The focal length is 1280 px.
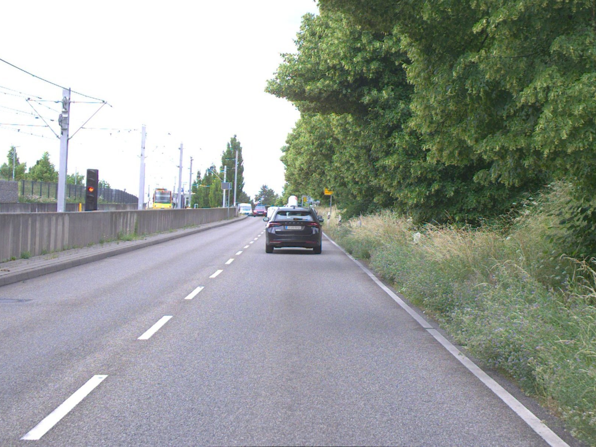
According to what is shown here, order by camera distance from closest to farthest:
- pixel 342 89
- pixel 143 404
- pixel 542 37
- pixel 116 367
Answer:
1. pixel 143 404
2. pixel 116 367
3. pixel 542 37
4. pixel 342 89

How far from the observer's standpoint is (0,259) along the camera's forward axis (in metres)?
25.7

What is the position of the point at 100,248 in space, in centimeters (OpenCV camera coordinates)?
(-551, 69, 3567)

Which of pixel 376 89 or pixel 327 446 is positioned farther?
pixel 376 89

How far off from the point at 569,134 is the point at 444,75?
4.70 metres

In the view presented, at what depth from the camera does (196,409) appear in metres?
9.51

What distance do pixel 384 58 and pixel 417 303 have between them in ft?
35.0

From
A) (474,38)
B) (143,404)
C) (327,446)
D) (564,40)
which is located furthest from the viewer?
(474,38)

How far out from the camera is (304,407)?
9675 millimetres

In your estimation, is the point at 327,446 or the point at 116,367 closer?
the point at 327,446

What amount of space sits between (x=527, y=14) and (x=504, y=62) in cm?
111

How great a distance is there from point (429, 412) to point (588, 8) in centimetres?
589

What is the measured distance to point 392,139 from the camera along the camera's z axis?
98.9ft

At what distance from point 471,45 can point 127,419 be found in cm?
1059

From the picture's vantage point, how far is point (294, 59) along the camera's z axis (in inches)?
1214

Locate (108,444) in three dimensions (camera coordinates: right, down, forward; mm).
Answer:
(-1209, 1403, 8153)

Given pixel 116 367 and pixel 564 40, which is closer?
pixel 116 367

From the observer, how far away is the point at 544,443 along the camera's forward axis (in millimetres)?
8365

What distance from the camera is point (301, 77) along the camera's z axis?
99.7 ft

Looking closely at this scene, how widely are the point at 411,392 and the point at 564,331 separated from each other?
1359 millimetres

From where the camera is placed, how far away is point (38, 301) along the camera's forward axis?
19191 mm

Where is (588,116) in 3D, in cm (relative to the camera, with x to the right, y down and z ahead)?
(313, -115, 1372)

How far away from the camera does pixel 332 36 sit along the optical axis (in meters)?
34.1
